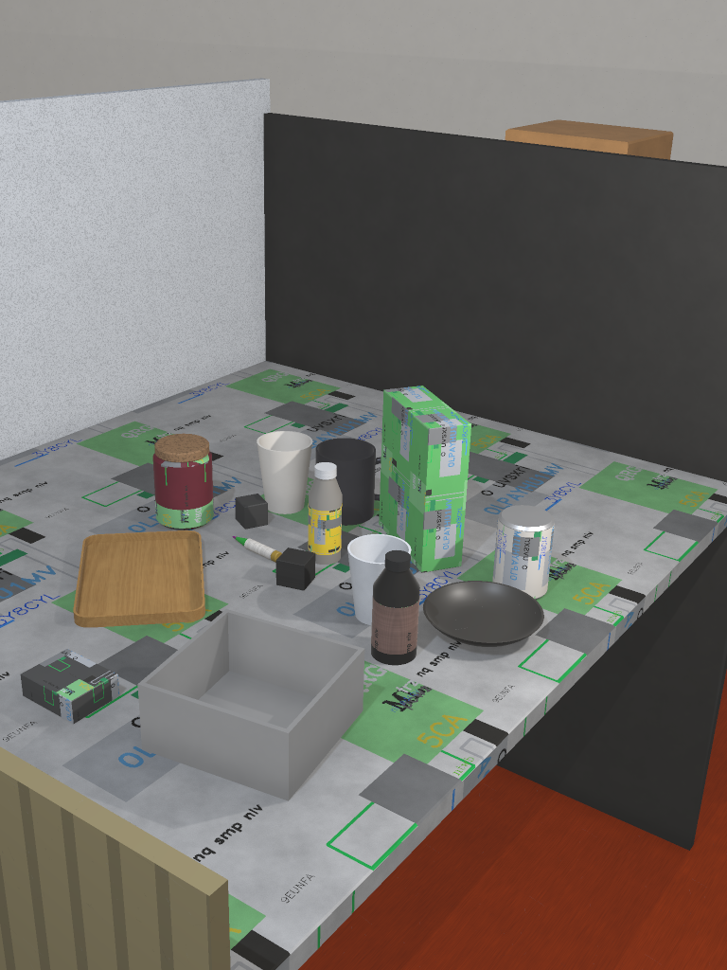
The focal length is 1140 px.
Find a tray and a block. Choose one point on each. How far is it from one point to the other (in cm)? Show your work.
Tray: at (140, 579), depth ≈ 153.0 cm
Block: at (295, 568), depth ≈ 150.9 cm
Gap across the image ≈ 21.1 cm
Depth gap = 153.0 - 150.9 = 2.1 cm
Distance = √(gap across the image² + depth gap²) = √(21.1² + 2.1²) = 21.2 cm
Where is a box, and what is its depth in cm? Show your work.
Pixel: (424, 476)
Edge pixels: (421, 572), (428, 390)
Apparent span = √((428 - 421)² + (572 - 390)²) = 182 px
Actual span ≈ 25.5 cm
Depth = focal length · actual span / apparent span = 1140 · 25.5 / 182 = 159.7 cm
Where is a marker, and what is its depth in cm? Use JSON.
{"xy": [258, 548], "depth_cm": 159.9}
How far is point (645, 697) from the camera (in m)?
2.116
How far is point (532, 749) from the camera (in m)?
2.317
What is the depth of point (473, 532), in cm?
169.0
